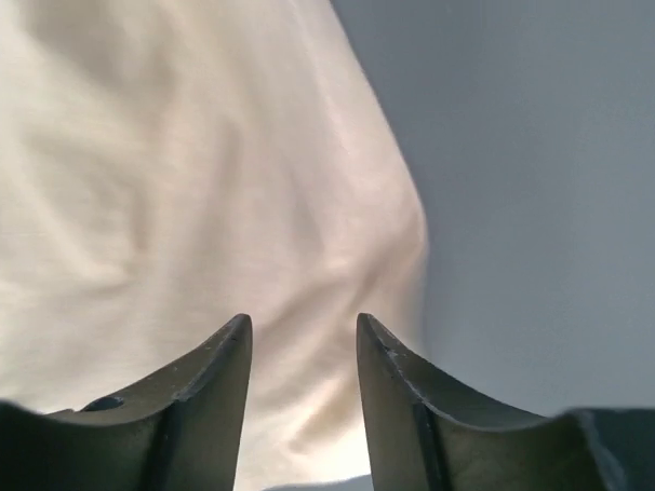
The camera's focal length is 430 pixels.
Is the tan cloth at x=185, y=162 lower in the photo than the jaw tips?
No.
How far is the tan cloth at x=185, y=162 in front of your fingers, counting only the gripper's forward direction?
7.1 centimeters.
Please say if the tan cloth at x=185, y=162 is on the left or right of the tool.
Left.
